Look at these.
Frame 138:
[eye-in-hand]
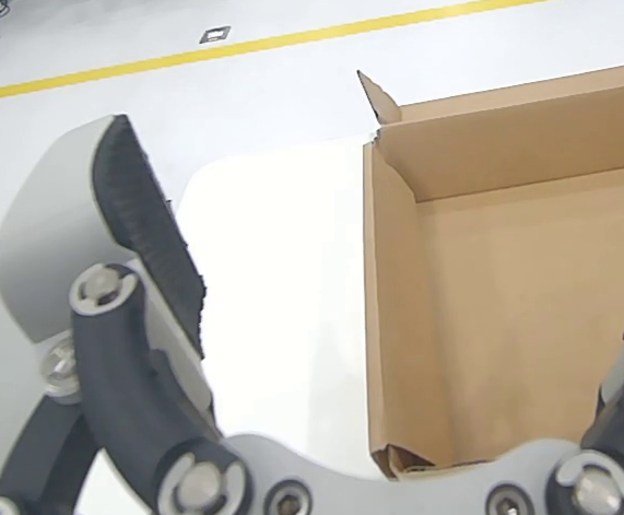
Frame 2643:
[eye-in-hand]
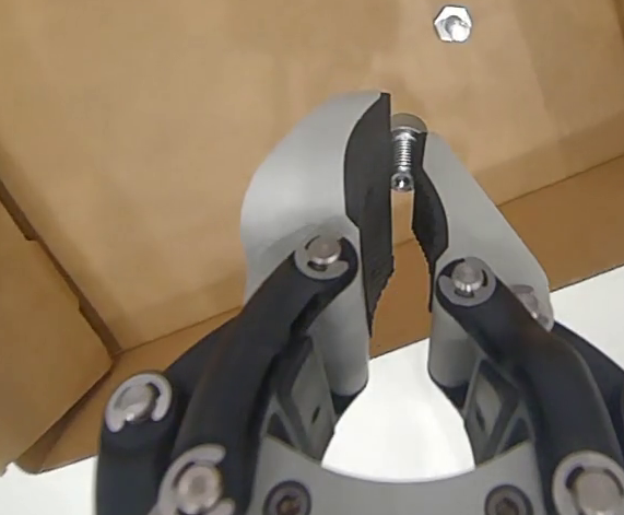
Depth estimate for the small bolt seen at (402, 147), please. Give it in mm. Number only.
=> 124
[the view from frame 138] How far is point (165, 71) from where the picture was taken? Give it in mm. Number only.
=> 2138
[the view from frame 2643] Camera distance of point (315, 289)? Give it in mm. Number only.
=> 92
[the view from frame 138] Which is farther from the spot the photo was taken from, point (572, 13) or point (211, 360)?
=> point (572, 13)
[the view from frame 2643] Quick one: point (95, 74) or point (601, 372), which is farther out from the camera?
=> point (95, 74)
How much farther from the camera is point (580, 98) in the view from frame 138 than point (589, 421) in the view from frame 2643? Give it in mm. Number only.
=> 275
